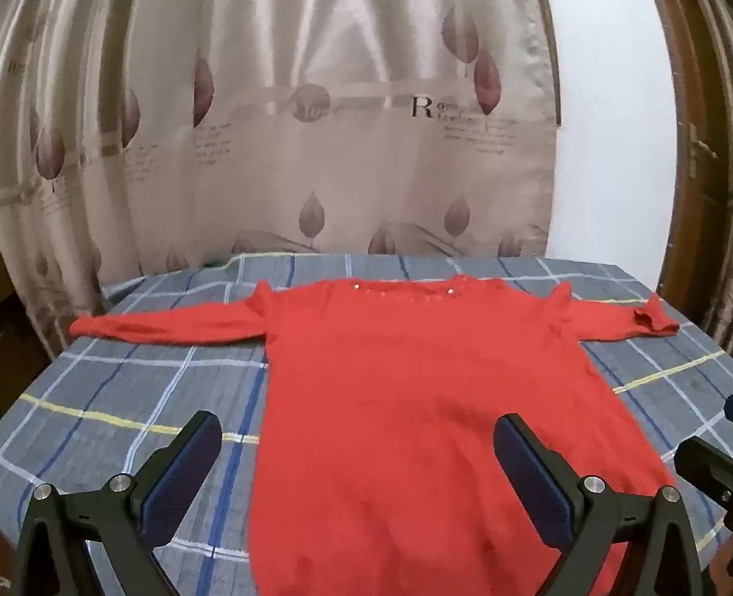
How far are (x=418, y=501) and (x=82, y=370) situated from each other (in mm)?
449

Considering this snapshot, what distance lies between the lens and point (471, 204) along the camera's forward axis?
23.63 inches

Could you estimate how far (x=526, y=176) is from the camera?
58.1 centimetres

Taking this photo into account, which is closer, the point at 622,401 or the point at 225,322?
the point at 622,401

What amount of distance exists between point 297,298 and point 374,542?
0.354 m

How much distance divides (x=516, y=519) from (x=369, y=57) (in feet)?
2.191

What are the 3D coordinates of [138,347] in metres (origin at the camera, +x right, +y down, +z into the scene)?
(-0.323, 0.066, 0.374)

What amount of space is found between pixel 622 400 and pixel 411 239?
1.592 ft

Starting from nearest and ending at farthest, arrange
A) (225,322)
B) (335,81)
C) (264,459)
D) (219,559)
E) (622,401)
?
(219,559) < (264,459) < (622,401) < (225,322) < (335,81)

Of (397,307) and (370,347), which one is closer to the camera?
(370,347)

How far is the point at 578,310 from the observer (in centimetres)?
44.1

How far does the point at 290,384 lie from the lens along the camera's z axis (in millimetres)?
308

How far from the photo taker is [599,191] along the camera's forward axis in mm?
594

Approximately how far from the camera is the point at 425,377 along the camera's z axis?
31.7cm

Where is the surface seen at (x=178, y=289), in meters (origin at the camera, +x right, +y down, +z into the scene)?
(-0.361, -0.020, 0.551)

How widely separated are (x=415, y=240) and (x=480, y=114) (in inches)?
11.38

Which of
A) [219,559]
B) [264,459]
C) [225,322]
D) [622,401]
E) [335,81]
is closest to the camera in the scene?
[219,559]

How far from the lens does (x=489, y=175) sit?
57.3 centimetres

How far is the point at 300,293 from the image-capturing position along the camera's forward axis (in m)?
0.474

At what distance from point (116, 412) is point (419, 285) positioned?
0.466 m

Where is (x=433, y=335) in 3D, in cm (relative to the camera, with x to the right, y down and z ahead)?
(8.3, 4.5, 39.1)

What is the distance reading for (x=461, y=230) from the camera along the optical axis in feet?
2.067

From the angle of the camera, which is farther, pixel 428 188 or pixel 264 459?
pixel 428 188
